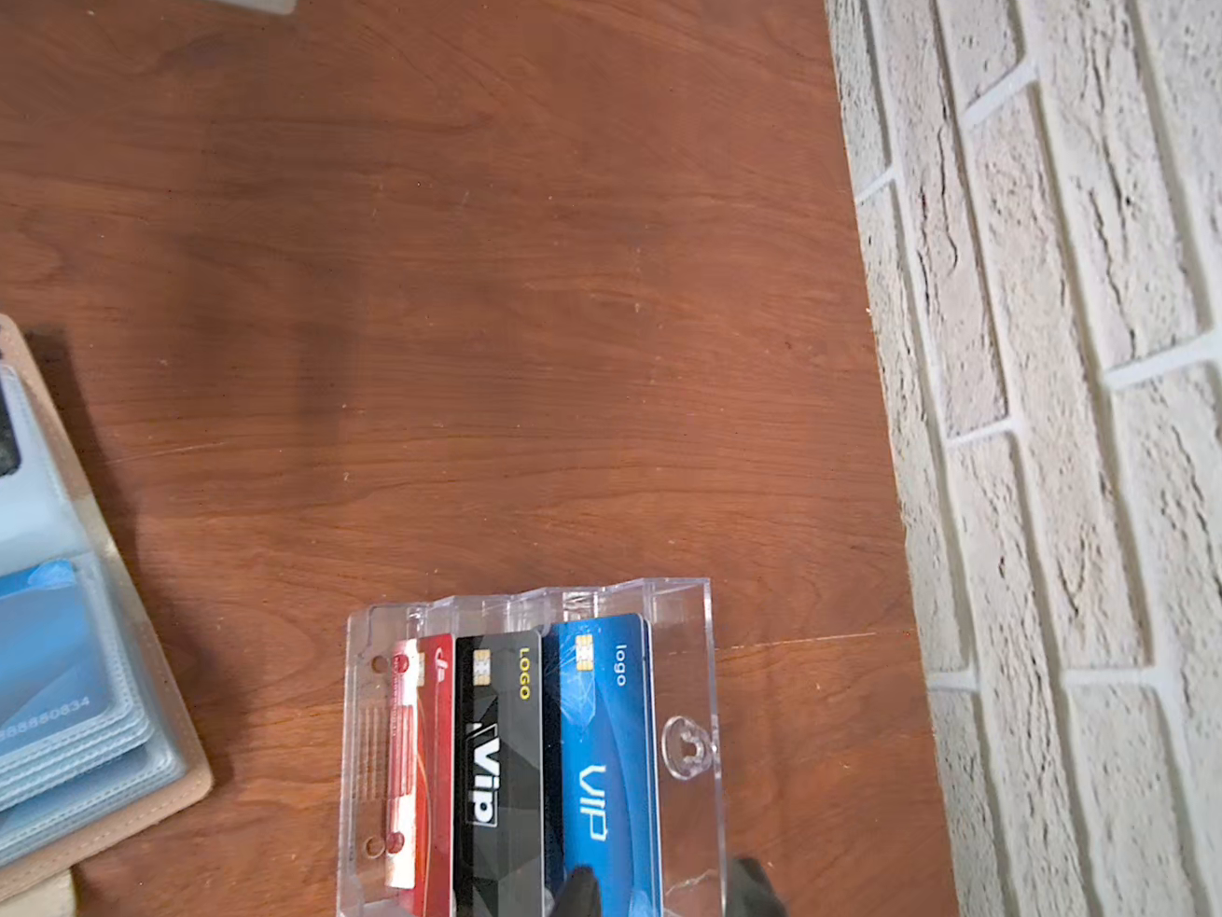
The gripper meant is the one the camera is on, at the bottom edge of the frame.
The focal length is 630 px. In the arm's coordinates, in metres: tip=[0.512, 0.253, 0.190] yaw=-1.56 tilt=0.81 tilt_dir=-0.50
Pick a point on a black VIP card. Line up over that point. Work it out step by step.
Black VIP card: pixel (498, 770)
Spot straight below the gripper: (674, 901)
Gap right in the image ≈ -0.001 m
Gap up in the image ≈ 0.006 m
Image right, in the arm's axes = (cos(yaw), sin(yaw)) = (cos(-1.56), sin(-1.56)) = (0.011, -1.000)
Image up, in the arm's axes = (-sin(yaw), cos(yaw)) = (1.000, 0.011)
Move = gap right · image right + gap up · image up = -0.001 · (0.011, -1.000) + 0.006 · (1.000, 0.011) = (0.006, 0.001) m
New position = tip + move = (0.512, 0.253) + (0.006, 0.001) = (0.518, 0.254) m
Length of the move = √(0.006² + 0.001²) = 0.006 m
Lined up before the move (within 0.02 m)? 0.006 < 0.02, so yes
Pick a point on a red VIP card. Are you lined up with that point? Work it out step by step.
Red VIP card: pixel (437, 770)
Spot straight below the gripper: (674, 901)
Gap right in the image ≈ -0.016 m
Gap up in the image ≈ 0.004 m
Image right, in the arm's axes = (cos(yaw), sin(yaw)) = (cos(-1.56), sin(-1.56)) = (0.011, -1.000)
Image up, in the arm's axes = (-sin(yaw), cos(yaw)) = (1.000, 0.011)
Move = gap right · image right + gap up · image up = -0.016 · (0.011, -1.000) + 0.004 · (1.000, 0.011) = (0.004, 0.016) m
New position = tip + move = (0.512, 0.253) + (0.004, 0.016) = (0.516, 0.269) m
Length of the move = √(0.004² + 0.016²) = 0.016 m
Lined up (within 0.02 m)? 0.016 < 0.02, so yes
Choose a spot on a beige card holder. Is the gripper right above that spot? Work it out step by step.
Beige card holder: pixel (134, 770)
Spot straight below the gripper: (674, 901)
Gap right in the image ≈ -0.101 m
Gap up in the image ≈ 0.005 m
Image right, in the arm's axes = (cos(yaw), sin(yaw)) = (cos(-1.56), sin(-1.56)) = (0.011, -1.000)
Image up, in the arm's axes = (-sin(yaw), cos(yaw)) = (1.000, 0.011)
Move = gap right · image right + gap up · image up = -0.101 · (0.011, -1.000) + 0.005 · (1.000, 0.011) = (0.004, 0.101) m
New position = tip + move = (0.512, 0.253) + (0.004, 0.101) = (0.516, 0.354) m
Length of the move = √(0.004² + 0.101²) = 0.101 m
Lined up (within 0.02 m)? 0.101 ≥ 0.02, so no
